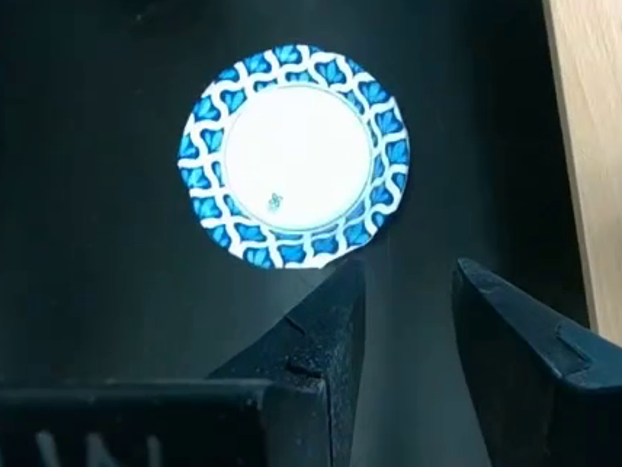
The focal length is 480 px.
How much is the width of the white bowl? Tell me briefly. Probably around 182 millimeters.
